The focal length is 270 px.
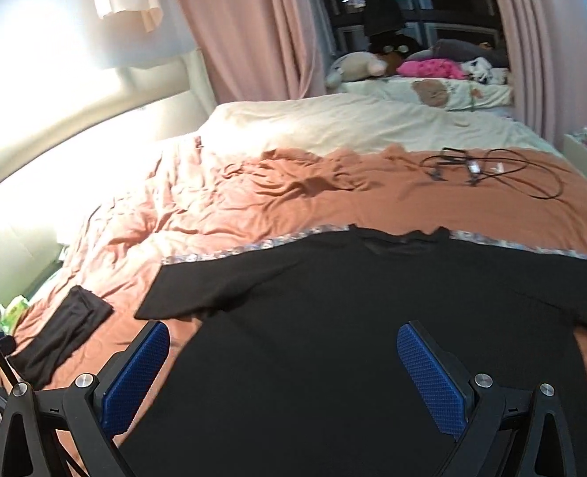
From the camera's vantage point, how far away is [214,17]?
4.132 ft

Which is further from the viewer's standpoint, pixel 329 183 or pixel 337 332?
pixel 329 183

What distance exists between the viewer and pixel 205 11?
1.241 metres

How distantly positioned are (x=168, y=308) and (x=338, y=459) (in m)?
0.394

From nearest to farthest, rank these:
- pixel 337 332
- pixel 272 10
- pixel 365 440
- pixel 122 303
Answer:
pixel 365 440 < pixel 337 332 < pixel 122 303 < pixel 272 10

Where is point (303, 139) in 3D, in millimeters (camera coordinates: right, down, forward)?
(35, -332, 894)

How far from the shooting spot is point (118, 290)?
565 millimetres

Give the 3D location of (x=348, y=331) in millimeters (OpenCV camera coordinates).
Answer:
(77, 129, 369)

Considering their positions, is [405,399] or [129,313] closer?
[405,399]

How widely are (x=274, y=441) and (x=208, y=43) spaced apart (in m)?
1.897

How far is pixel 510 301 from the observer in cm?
32.0

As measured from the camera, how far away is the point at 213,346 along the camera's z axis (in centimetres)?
37.6

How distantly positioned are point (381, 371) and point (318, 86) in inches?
55.54

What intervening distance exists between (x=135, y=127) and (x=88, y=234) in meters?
0.689

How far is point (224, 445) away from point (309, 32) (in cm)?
158.2

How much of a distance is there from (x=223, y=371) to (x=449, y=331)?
12.26 inches

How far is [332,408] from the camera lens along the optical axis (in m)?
0.266

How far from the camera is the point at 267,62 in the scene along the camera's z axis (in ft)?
4.411

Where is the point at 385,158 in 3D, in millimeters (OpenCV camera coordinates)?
(239, -209, 676)

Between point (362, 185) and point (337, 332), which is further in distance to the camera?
point (362, 185)

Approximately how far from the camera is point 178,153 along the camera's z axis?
94.6 cm

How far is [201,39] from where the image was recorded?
1360 millimetres

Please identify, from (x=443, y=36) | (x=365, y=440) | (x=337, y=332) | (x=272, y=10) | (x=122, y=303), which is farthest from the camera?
(x=443, y=36)
